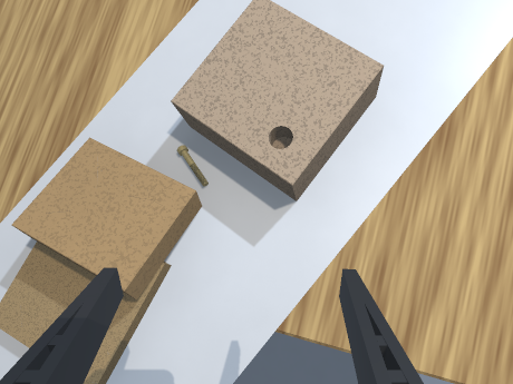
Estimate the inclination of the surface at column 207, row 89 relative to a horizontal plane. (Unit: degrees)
0 degrees
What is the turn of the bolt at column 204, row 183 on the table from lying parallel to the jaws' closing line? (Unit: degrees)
55 degrees
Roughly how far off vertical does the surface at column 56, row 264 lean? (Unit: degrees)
90 degrees
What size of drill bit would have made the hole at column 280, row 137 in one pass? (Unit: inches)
0.6 inches
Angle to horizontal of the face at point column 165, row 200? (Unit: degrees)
14 degrees
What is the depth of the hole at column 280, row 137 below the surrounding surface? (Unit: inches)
0.7 inches
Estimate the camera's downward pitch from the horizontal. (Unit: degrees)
71 degrees
